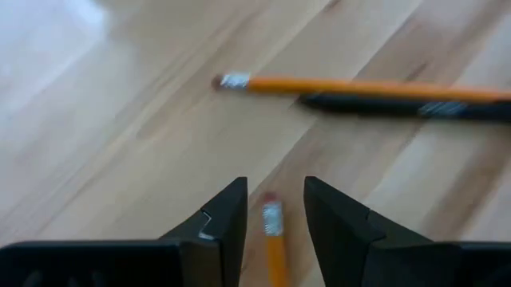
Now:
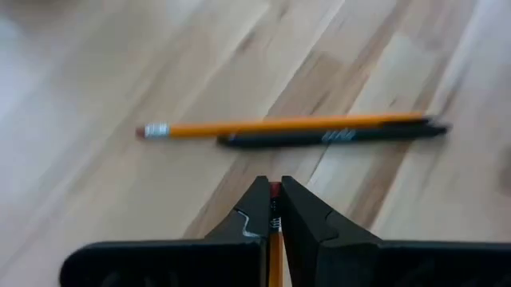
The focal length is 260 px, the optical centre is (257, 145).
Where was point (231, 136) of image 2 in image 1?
[314, 96]
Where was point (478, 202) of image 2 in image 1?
out of view
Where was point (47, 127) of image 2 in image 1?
[125, 68]
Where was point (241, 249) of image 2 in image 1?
on the gripper
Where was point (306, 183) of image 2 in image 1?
[396, 159]
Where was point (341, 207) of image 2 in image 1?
[436, 191]
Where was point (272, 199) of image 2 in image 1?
on the gripper
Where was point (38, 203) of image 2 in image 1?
[110, 141]
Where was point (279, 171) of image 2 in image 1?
[365, 141]
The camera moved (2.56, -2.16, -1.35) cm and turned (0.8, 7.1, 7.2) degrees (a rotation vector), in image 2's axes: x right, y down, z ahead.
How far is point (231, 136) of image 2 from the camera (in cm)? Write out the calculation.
In image 1: (314, 96)
Lens distortion: small
Corrected for the turn = (314, 96) rotated by (-0.8, -7.1, -7.2) degrees = (275, 96)
Parallax in x = 275 - 231 = 44 px
Pixels from centre = 275 - 257 = 18 px
Depth = (focal length * move right - pixels from centre * move ahead) / parallax = (260 * 2.56 - 18 * (-1.35)) / 44 = (665.6 - (-24.3)) / 44 = 689.9 / 44 = 15.7 cm
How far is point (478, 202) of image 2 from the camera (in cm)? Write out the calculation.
In image 1: out of view, so can't triangulate
Estimated depth: about 15.5 cm
